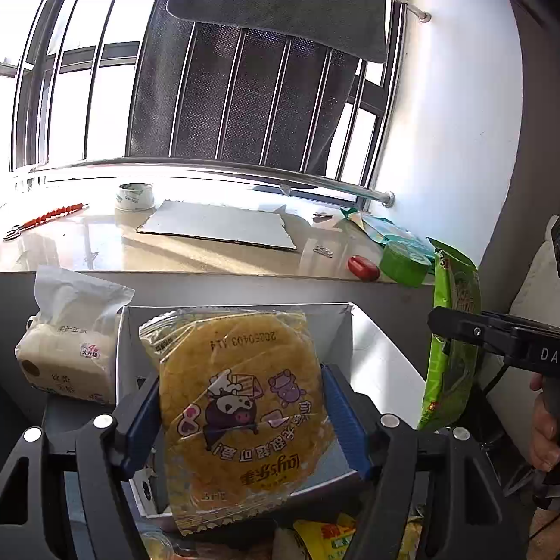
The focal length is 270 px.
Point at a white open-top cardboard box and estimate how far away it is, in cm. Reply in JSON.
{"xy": [381, 353], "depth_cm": 29.2}
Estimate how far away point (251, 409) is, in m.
0.091
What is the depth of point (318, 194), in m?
0.821
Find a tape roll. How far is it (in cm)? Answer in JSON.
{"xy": [133, 195], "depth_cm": 48.7}
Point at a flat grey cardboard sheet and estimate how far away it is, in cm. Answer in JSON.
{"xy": [218, 231], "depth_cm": 45.3}
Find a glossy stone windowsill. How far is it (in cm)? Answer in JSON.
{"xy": [79, 249], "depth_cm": 33.8}
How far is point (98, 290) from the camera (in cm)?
27.6
